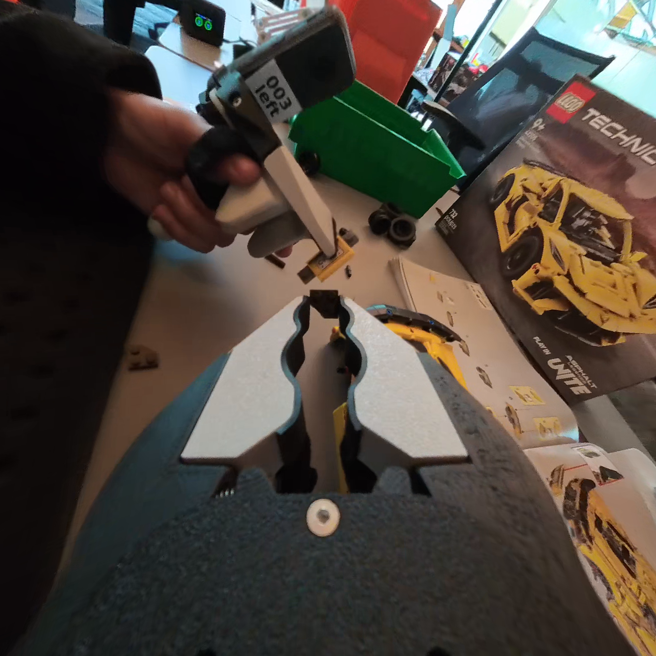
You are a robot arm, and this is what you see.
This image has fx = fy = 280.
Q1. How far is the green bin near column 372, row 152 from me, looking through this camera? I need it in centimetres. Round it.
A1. About 43 centimetres from the camera.

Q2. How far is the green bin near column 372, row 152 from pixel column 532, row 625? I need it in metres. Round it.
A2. Looks like 0.51 metres.

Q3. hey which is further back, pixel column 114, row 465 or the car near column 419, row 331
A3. Looks like the car near column 419, row 331.

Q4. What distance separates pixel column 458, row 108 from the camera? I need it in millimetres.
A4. I'd say 1125 millimetres.

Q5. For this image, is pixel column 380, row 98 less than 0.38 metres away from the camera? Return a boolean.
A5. False

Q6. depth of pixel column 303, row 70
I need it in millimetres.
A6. Pixel column 303, row 70 sits about 201 millimetres away.

